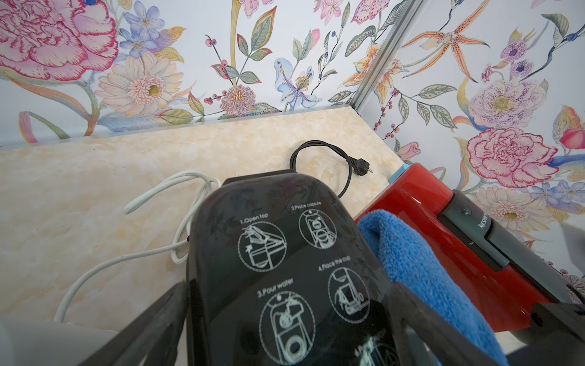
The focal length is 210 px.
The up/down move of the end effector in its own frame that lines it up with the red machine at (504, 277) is 8.8 centimetres down.
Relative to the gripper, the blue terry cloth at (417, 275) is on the right.
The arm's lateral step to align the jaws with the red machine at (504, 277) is 21.6 centimetres to the right.
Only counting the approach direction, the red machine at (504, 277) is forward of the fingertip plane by 7.9 centimetres.
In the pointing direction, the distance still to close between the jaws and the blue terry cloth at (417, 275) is 1.4 centimetres.
